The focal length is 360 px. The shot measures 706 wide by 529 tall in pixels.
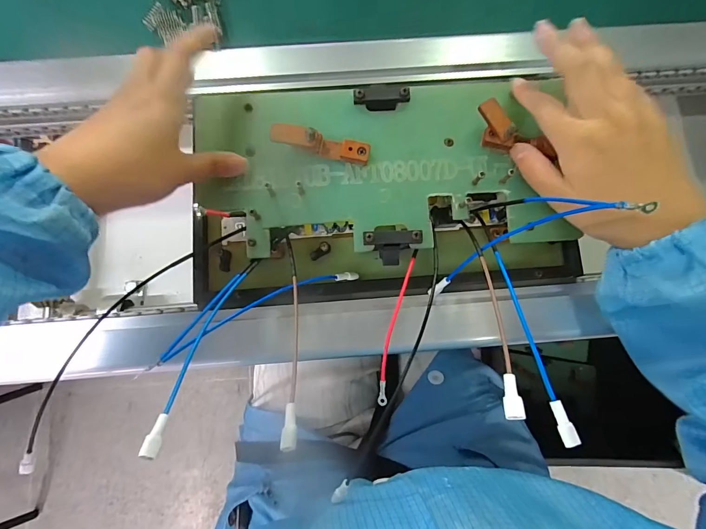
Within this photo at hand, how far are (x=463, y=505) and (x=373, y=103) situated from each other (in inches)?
11.94

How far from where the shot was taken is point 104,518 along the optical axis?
0.975m

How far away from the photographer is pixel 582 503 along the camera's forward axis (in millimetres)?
261

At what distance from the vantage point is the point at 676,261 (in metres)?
0.217

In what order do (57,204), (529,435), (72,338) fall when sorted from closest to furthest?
(57,204) → (72,338) → (529,435)

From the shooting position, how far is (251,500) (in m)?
0.421

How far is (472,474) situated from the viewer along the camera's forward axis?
0.284 metres

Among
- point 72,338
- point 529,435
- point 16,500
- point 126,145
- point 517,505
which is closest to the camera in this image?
point 126,145

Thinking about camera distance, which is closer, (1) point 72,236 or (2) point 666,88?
(1) point 72,236

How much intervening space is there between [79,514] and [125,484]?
0.403 ft

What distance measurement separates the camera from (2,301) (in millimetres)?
162

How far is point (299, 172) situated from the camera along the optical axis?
286 mm

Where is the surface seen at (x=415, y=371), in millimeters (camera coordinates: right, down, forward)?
(83, 142, 479)

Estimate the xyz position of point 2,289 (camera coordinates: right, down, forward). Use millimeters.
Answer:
(-157, 11, 162)

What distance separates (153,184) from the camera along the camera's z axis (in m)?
0.233

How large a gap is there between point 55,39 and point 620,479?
1.498m

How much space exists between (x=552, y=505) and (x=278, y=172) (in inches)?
12.66

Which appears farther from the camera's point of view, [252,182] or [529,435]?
[529,435]

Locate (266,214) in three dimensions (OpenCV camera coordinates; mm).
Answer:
(-67, -39, 281)

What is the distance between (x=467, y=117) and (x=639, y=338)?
0.218 metres

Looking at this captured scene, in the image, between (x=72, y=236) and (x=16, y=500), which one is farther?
(x=16, y=500)

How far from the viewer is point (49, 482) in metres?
0.997

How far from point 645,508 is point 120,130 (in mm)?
1409
